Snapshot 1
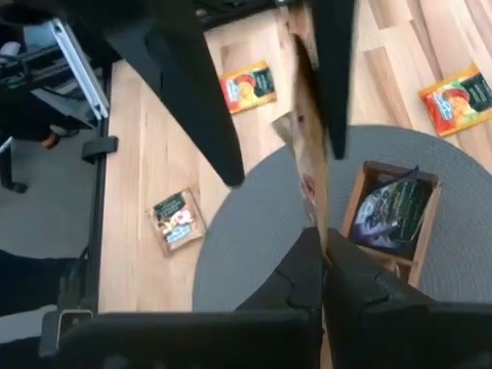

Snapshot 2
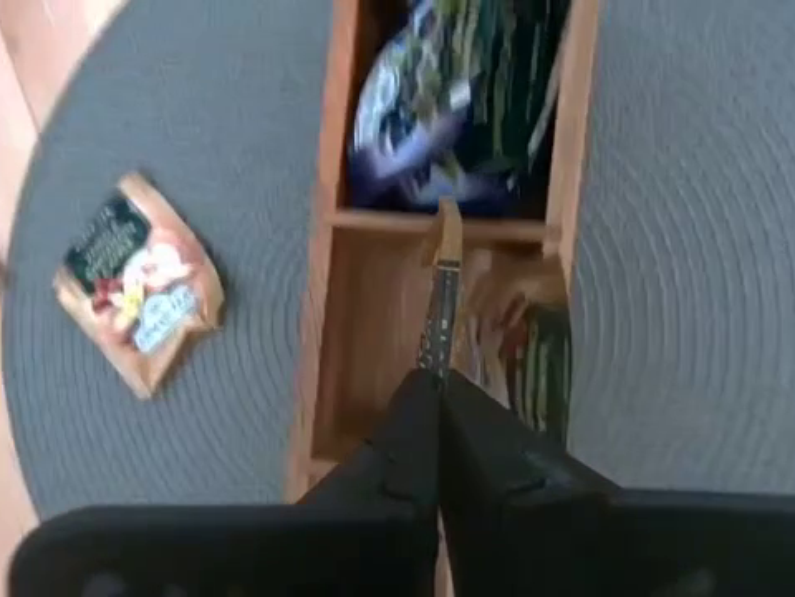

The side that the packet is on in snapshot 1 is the right.
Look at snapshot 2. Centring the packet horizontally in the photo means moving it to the right.
